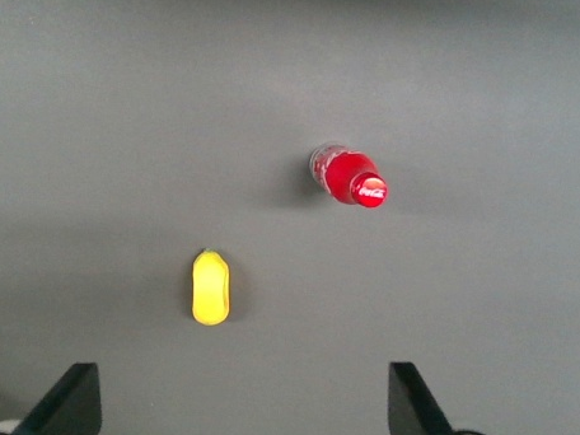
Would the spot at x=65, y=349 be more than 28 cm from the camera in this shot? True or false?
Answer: True
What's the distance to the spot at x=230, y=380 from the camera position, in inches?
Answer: The depth is 26.0 in.
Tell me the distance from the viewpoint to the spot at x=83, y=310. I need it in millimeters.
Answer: Maybe 620 mm.
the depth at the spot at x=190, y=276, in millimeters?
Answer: It's roughly 622 mm from the lens.
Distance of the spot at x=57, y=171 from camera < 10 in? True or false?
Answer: False
